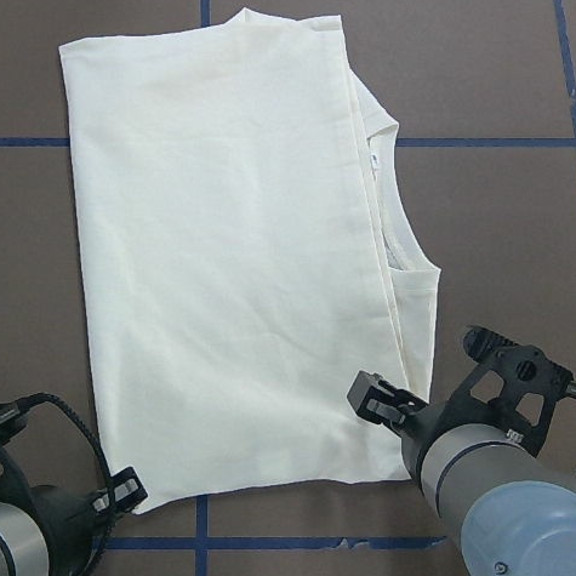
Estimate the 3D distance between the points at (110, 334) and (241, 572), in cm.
24.6
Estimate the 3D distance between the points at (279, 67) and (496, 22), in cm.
25.6
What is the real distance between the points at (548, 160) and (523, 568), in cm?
54.4
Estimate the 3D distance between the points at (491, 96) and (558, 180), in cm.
11.7
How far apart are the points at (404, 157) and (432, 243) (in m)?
0.100
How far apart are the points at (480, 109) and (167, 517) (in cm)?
53.2
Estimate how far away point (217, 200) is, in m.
0.868
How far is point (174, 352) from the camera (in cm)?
80.4
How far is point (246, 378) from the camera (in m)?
0.796
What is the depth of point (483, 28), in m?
0.952
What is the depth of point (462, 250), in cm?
85.8
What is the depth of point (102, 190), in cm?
86.0
